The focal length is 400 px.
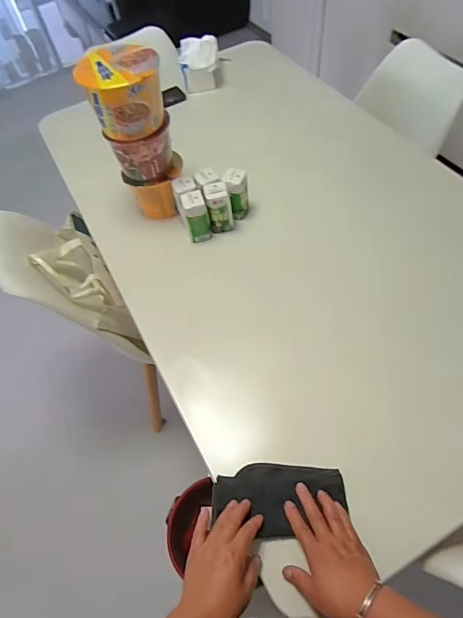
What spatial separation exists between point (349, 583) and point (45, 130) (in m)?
1.22

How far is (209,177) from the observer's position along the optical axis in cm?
82.5

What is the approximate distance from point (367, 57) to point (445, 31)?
33.1cm

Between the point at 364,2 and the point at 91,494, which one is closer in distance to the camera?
the point at 364,2

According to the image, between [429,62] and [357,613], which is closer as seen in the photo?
[357,613]

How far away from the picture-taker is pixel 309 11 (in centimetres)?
189.0

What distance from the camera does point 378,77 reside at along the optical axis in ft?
4.11

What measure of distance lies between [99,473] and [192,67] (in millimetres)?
1781

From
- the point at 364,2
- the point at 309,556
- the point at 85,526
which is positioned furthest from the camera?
the point at 85,526

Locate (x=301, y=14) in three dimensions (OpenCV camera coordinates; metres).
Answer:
(0.343, -1.436, 1.927)

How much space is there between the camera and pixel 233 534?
0.51 m

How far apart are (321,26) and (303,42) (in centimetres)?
14.9

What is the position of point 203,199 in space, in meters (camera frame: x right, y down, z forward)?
(-0.056, -0.222, 0.801)

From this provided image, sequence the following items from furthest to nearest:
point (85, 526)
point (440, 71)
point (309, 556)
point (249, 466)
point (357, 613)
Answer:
point (85, 526) → point (440, 71) → point (249, 466) → point (309, 556) → point (357, 613)

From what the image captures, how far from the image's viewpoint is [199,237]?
854 millimetres

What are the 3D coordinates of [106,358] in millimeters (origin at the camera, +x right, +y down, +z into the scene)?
(-743, 295, 2347)

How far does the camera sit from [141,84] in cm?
65.4

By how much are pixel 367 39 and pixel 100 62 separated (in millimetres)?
1478

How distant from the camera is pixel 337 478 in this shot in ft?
1.87

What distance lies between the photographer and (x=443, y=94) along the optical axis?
108.9 cm

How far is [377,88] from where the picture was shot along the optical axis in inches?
49.48

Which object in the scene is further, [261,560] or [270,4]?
[270,4]
